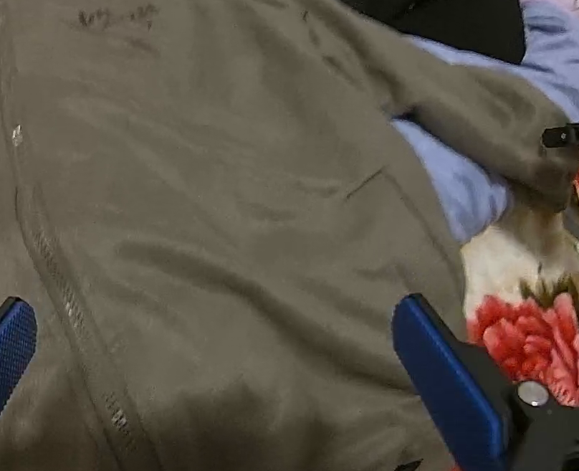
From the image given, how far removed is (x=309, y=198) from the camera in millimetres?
260

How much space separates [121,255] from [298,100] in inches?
6.50

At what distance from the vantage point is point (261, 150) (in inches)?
10.63

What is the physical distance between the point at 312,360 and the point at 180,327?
0.229 ft

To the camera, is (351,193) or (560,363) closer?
(351,193)

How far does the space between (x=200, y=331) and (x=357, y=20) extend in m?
0.309

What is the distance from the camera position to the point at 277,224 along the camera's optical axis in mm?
242

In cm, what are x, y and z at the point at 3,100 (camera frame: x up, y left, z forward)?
(8.7, 18.8, 23.7)

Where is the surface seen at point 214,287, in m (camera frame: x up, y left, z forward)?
(-0.025, 0.035, 0.204)

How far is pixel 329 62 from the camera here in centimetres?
33.3

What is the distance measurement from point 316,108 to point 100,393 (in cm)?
21.8

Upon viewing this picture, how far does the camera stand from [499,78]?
0.399 metres

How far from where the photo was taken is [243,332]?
0.660 ft

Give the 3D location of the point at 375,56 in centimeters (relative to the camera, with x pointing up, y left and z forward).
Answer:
(14.9, -7.8, 35.0)

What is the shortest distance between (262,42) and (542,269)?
1.243 ft

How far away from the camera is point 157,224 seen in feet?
0.688

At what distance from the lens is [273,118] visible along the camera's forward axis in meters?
0.286

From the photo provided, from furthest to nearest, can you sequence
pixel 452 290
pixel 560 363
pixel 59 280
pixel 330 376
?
pixel 560 363 > pixel 452 290 > pixel 330 376 > pixel 59 280

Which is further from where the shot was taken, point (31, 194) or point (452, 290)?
point (452, 290)

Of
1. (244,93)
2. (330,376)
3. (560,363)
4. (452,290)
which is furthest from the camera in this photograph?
(560,363)

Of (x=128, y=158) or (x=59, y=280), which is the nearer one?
(x=59, y=280)

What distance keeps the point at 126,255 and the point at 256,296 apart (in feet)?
0.212

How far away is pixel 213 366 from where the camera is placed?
7.31 inches
